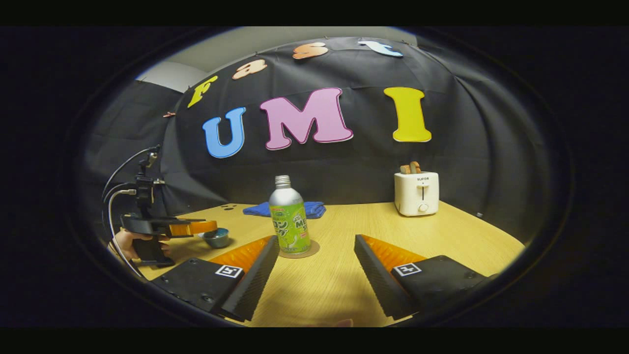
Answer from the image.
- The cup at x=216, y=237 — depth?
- Looks like 256 mm.
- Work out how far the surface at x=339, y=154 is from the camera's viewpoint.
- It's roughly 545 mm from the lens.
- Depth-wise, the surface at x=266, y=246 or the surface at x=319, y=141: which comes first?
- The surface at x=266, y=246 is closest.
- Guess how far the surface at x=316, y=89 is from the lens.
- Somewhere near 467 mm.
